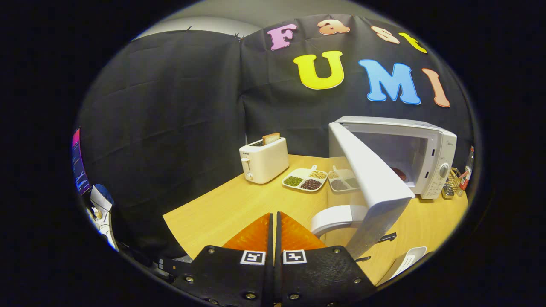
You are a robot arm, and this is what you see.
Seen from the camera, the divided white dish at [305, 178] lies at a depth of 54.0 cm.
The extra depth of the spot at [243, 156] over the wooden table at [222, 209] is 9.8 cm.
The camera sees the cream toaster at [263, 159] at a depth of 51.8 cm.
